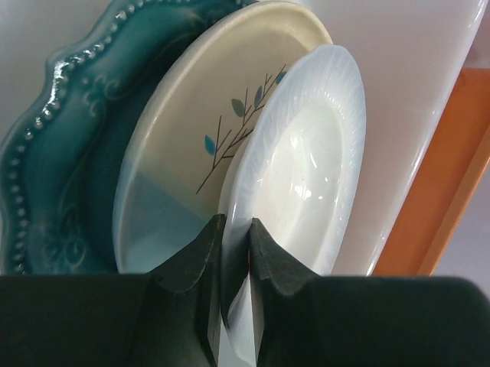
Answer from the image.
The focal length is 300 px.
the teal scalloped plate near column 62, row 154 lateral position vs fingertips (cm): 6.4 to the left
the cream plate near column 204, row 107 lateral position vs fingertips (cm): 1.4 to the left
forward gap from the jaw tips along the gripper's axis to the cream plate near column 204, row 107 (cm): 3.3
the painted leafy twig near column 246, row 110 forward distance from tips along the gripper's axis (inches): 2.1
